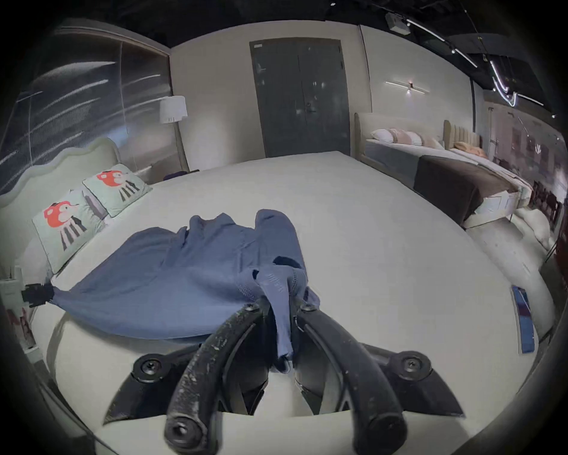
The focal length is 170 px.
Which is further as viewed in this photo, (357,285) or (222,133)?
(222,133)

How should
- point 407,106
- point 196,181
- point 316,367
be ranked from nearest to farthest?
point 316,367 < point 196,181 < point 407,106

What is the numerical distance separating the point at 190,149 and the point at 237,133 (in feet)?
2.751

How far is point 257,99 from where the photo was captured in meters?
2.107

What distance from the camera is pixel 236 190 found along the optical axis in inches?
24.44

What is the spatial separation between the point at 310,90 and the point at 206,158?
2004 mm

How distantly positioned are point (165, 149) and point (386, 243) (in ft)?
9.001

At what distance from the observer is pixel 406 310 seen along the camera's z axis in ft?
0.571

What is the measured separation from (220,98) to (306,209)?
271.7 centimetres

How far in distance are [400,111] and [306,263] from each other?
3.487 m

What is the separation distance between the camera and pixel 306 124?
2.364 metres

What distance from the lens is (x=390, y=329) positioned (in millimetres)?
160

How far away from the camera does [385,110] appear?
7.033ft

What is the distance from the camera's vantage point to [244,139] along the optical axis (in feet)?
7.942

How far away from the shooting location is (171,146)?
6.689ft

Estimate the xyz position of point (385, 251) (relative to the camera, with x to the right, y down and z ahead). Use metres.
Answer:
(0.183, 0.043, 0.272)

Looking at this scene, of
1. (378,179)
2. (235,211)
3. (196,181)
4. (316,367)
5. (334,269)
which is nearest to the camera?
(316,367)

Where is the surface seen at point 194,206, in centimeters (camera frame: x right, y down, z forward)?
(-31.4, -7.4, 54.6)

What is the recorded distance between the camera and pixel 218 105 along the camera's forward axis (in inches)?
81.80

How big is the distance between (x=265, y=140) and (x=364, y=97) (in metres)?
1.835

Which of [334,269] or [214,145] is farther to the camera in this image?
[214,145]

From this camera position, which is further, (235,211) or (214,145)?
(214,145)

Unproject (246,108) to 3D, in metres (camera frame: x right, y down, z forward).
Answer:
(-0.567, -1.816, 2.164)
